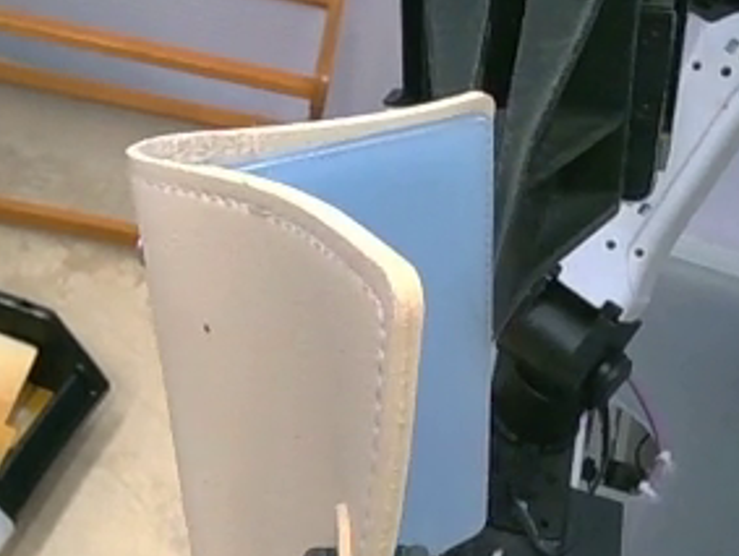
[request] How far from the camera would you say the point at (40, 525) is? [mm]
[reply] around 629 millimetres
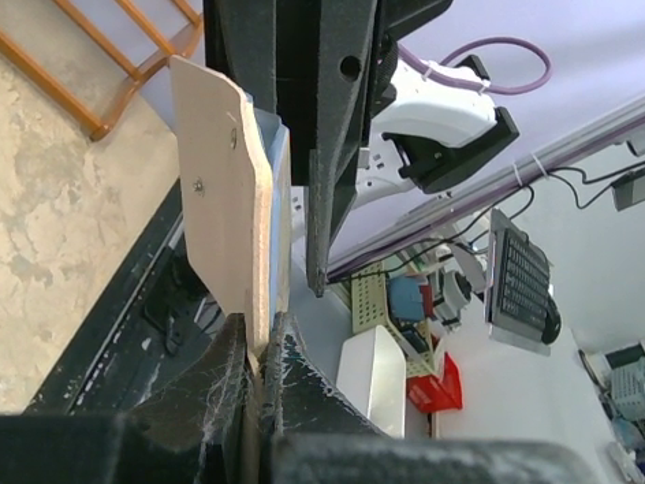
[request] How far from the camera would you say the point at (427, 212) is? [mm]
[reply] around 952 millimetres
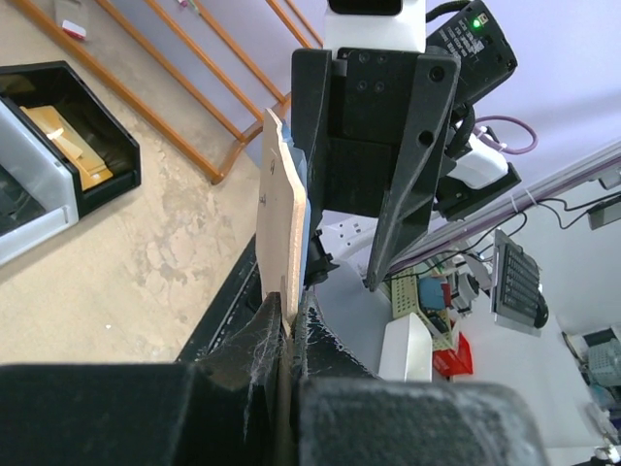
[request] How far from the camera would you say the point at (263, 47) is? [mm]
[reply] around 752 millimetres
